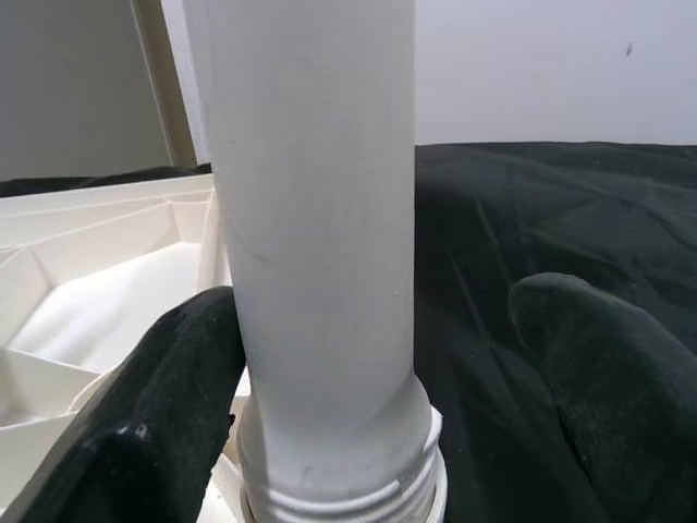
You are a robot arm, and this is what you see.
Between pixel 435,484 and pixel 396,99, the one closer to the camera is pixel 396,99.
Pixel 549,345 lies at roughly 86 millimeters from the camera.
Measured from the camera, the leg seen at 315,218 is 71 millimeters away.
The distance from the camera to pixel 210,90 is 70 millimeters.
